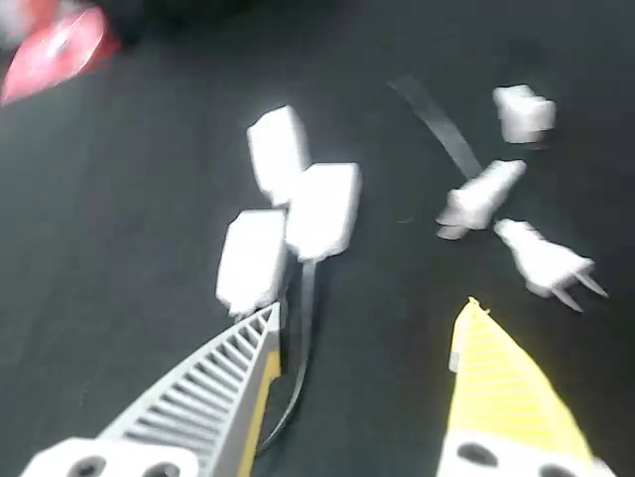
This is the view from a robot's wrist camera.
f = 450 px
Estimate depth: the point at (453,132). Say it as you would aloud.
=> Twenty-five centimetres
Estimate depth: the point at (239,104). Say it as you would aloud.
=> Thirty-one centimetres
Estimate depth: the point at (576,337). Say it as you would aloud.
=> Nineteen centimetres
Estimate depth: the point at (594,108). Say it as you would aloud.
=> Twenty-four centimetres
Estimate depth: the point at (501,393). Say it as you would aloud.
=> Nine centimetres
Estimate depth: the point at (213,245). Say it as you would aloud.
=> Twenty-six centimetres
